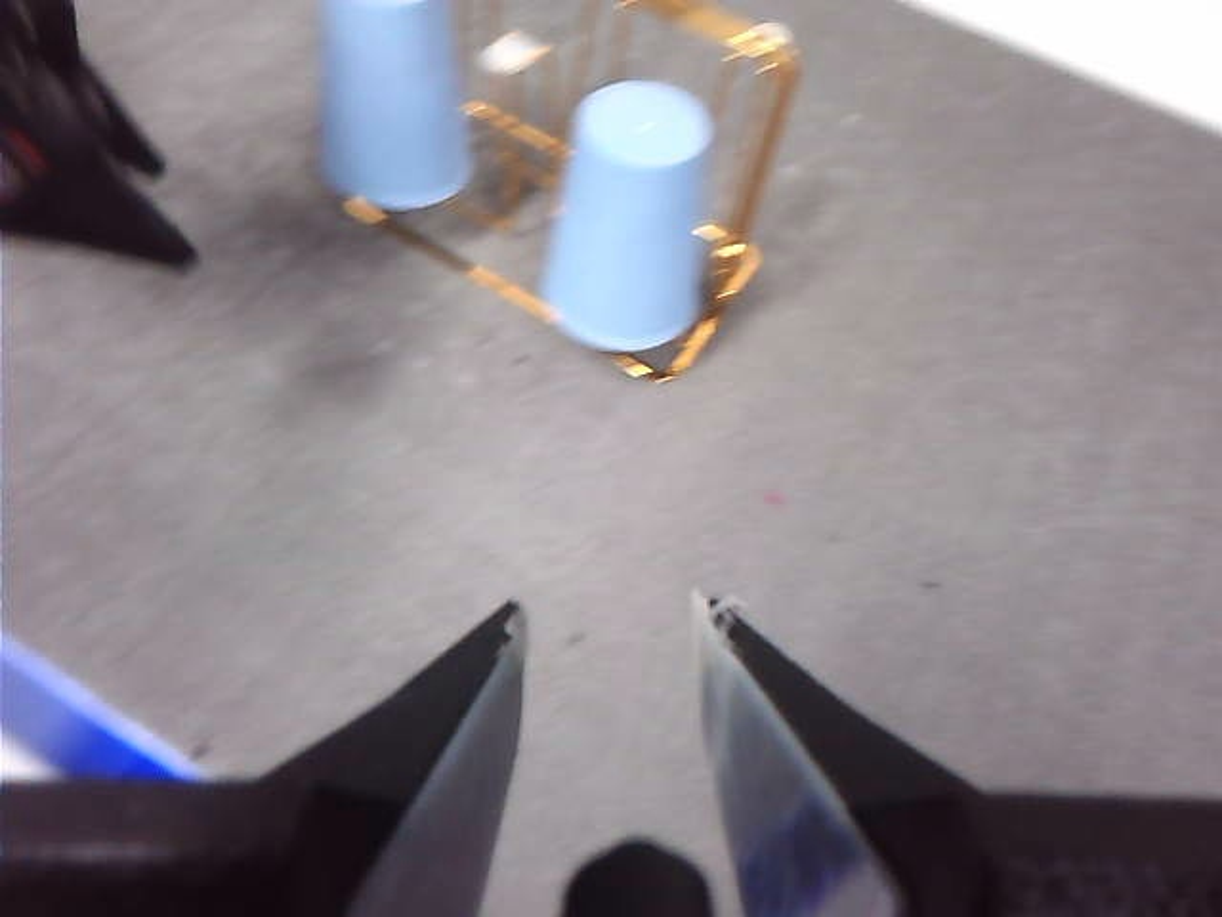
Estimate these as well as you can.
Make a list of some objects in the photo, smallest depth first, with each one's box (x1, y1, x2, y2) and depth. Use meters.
1. light blue cup: [542, 80, 714, 352]; 0.401 m
2. light blue cup: [323, 0, 474, 210]; 0.424 m
3. gold wire rack: [342, 0, 800, 382]; 0.602 m

